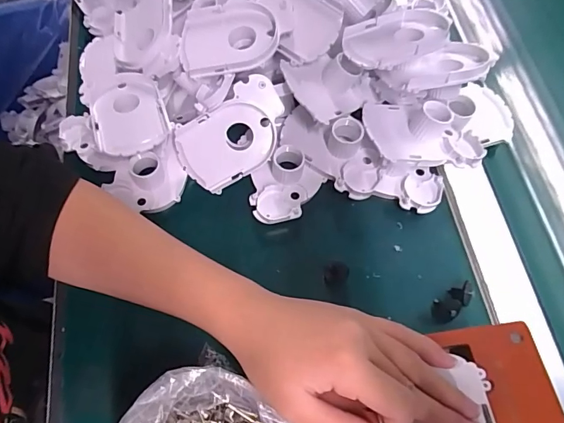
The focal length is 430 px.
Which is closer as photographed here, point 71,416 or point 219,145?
point 71,416

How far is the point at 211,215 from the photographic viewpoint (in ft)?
1.24

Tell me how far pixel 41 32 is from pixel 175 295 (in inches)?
24.21

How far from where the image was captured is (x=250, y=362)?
251 millimetres

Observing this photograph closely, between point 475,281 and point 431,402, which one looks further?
point 475,281

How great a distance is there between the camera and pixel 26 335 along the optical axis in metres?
0.28

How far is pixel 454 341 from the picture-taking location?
0.28 metres

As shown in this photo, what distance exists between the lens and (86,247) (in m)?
0.29

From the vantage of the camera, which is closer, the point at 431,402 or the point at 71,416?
the point at 431,402

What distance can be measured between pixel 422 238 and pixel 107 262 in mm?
260

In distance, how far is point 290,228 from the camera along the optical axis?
38.6 cm

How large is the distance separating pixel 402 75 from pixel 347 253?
16.3 centimetres

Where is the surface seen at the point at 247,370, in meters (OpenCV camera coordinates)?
(-0.021, 0.095, 0.252)

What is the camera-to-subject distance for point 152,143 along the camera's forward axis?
1.158ft

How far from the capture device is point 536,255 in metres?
0.42

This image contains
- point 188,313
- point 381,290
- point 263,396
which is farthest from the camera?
point 381,290

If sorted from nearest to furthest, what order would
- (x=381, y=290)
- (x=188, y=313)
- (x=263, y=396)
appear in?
(x=263, y=396) < (x=188, y=313) < (x=381, y=290)

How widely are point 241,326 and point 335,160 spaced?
0.19 metres

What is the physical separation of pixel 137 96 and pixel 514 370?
0.35 metres

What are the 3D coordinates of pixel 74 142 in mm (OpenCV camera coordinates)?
(-193, -64, 381)

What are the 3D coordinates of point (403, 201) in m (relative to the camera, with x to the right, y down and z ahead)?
(0.104, -0.008, 0.384)

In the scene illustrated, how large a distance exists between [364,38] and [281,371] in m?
0.30

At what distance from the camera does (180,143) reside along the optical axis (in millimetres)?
367
